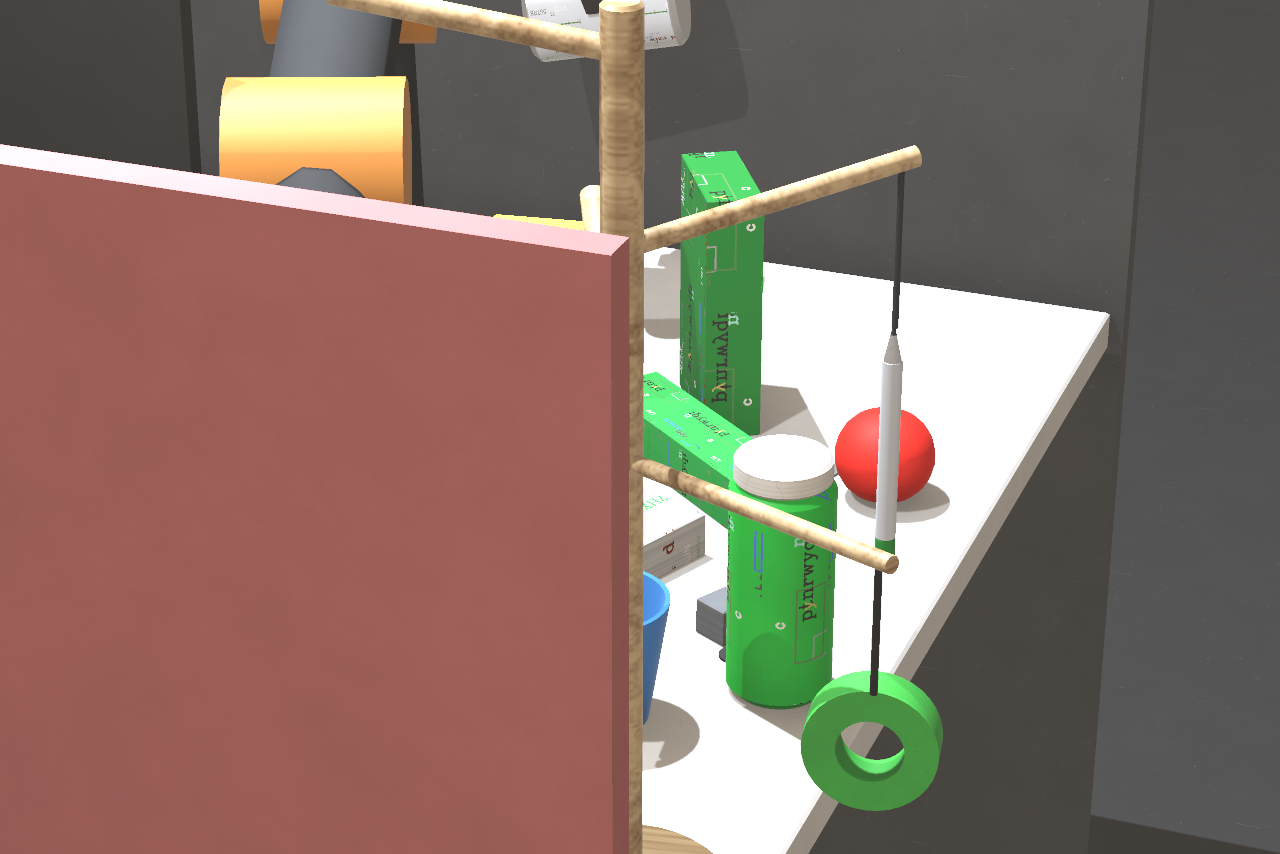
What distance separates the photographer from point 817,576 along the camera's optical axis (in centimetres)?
173.0

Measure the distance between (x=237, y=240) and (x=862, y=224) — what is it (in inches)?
43.83

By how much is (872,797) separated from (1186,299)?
2.50 meters

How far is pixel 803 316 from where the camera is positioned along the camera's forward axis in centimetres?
226.6

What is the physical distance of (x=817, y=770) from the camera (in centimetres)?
141.6

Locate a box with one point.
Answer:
(721, 293)

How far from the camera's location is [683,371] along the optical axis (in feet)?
7.02

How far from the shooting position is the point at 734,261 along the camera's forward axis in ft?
6.65

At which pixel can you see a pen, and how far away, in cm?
(889, 446), 154.0 cm

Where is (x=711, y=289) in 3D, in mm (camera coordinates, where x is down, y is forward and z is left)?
(-91, 2034, -47)

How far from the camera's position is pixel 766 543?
1.72m

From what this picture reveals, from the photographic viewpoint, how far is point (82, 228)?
128.8 centimetres

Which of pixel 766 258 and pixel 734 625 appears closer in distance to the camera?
pixel 734 625

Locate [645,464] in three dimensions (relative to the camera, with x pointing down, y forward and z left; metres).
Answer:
(0.018, 1.464, -0.003)

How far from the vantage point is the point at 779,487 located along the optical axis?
170.0 cm

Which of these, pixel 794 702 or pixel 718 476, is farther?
pixel 718 476

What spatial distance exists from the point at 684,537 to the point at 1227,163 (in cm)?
249.5

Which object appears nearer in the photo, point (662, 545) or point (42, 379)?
point (42, 379)

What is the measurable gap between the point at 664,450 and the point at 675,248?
407 millimetres
